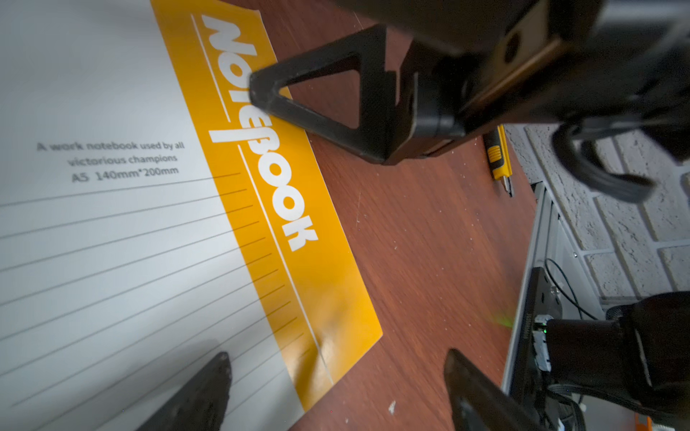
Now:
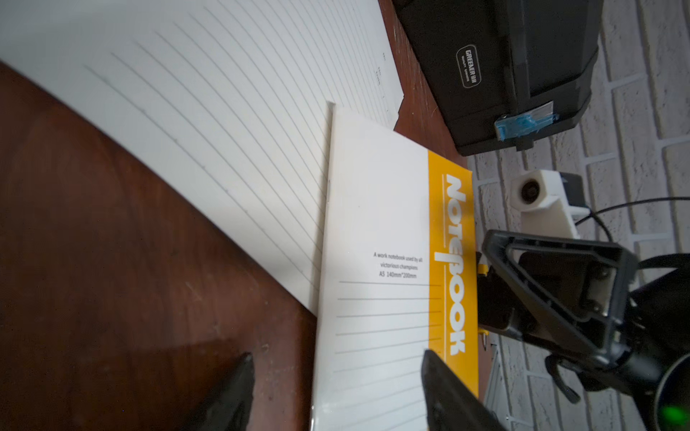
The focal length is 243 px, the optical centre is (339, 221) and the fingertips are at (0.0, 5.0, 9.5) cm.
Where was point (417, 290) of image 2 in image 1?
[187, 189]
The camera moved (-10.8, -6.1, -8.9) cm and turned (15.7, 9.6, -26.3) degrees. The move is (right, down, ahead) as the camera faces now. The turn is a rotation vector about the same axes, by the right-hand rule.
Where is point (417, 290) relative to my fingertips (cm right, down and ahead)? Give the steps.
Match in image 1: (187, 189)
Lens distortion: small
Corrected for the turn = (187, 189) rotated by (-15.7, -9.6, 26.3) degrees = (151, 175)
Parallax in x = 151 − 417 = -266 px
Pixels from centre = 151 − 339 = -188 px
Depth = (focal length × move right − pixels from centre × move ahead) / parallax = (243 × (-10.8) − (-188) × (-8.9)) / (-266) = (-2624.4 − 1673.2) / (-266) = -4297.6 / (-266) = 16.2 cm
Right of the camera ≈ 5.1 cm
Down from the camera ≈ 4.2 cm
Offset = (right, down, depth) − fingertips = (5.1, 4.2, 16.2) − (0.0, 5.0, 9.5) = (5.1, -0.8, 6.7) cm
If I closed now, would that point be between the fingertips? no
